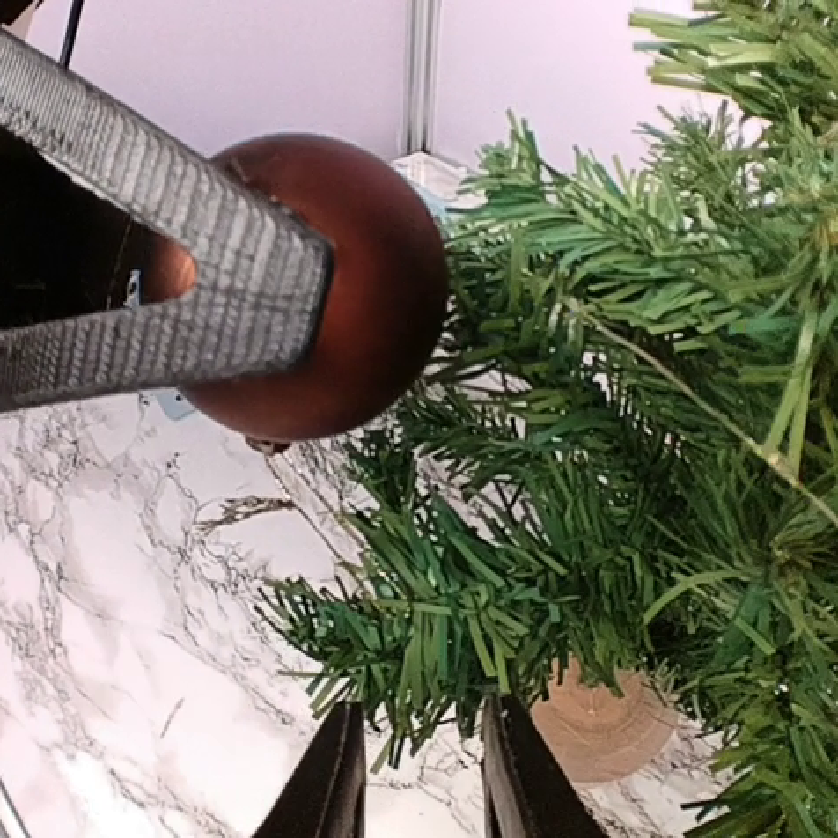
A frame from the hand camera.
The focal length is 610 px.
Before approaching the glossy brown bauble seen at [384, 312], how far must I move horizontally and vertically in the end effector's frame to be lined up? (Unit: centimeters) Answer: 0.5 centimeters left, then 6.6 centimeters up
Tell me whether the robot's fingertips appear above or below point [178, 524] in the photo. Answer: Below
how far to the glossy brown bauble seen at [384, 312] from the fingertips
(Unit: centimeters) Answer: About 6.7 centimeters
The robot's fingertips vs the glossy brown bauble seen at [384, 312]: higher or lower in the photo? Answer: Lower
